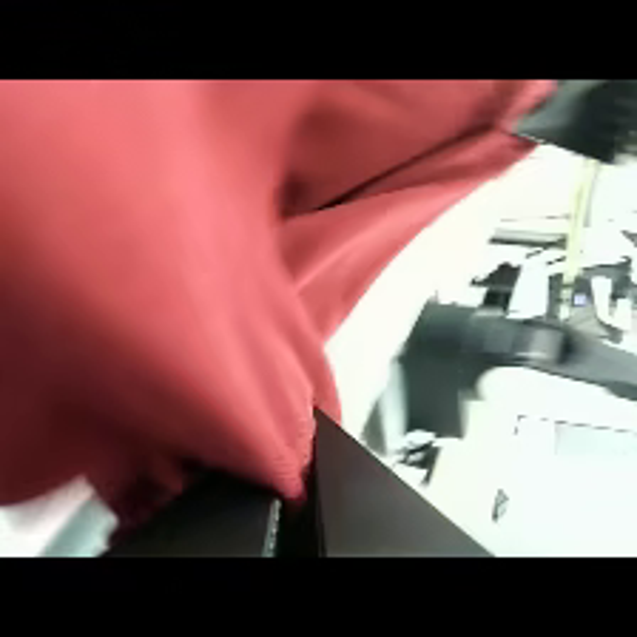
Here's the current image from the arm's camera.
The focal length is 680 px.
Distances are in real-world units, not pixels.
Query: Report the point-to-point distance between point (351,391) and point (456,354). A rough figure will do. Tell me briefly.
Result: roughly 153 mm
Query: How distant is point (493,336) from point (445,345)? A rough figure will do. Tell me briefly.
Result: Approximately 48 mm.
Query: Estimate the distance from the camera to point (351,391). A rough figure will do. Tell me briefly.
Result: 582 mm or so.
Query: How far off is point (493,336) from whoever took this picture? A rough figure will do. Answer in a sentence.
Result: The camera is 676 mm from point (493,336).
Query: What's the depth of point (445,345) in this frame? A rough figure will do. Tell me briefly.
Result: Depth: 686 mm.
Query: What's the camera depth reading for point (348,362)? A rough figure will do. Tell me briefly.
Result: Roughly 577 mm from the viewpoint.
